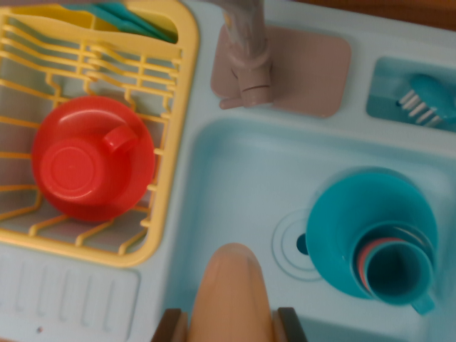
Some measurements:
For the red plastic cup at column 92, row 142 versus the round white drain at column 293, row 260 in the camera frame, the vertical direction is up.
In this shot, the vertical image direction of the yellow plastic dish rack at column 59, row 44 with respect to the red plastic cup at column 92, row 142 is up.
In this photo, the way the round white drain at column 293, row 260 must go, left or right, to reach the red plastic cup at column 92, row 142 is left.
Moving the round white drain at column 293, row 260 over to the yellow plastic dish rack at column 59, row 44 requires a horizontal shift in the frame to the left.
